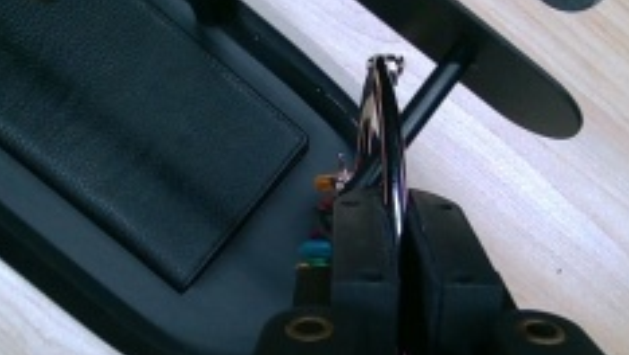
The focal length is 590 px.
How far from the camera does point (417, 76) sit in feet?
0.974

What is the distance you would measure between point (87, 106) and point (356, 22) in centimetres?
13.7

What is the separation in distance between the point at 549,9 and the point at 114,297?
262mm

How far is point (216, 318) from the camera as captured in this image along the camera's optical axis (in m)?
0.284

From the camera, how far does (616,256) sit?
29.3 cm

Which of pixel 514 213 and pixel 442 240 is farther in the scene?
pixel 514 213

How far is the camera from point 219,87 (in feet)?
0.955

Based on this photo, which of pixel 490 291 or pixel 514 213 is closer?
pixel 490 291

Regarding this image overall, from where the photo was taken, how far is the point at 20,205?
11.25 inches

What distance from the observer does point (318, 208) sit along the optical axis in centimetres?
28.3

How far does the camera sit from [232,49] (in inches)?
11.50

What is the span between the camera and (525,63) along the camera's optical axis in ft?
0.324

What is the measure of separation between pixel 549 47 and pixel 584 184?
7.3 centimetres

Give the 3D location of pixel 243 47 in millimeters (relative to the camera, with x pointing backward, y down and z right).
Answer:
(-292, -63, -34)

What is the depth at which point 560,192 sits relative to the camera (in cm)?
29.4

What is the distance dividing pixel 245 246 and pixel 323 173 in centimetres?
5.2

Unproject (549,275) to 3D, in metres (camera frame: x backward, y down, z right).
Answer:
(-0.291, 0.050, 0.121)

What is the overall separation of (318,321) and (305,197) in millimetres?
215

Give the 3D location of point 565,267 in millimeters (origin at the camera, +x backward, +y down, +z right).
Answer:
(-292, 46, 129)

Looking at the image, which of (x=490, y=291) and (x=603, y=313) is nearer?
(x=490, y=291)

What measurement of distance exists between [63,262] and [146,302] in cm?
4.4
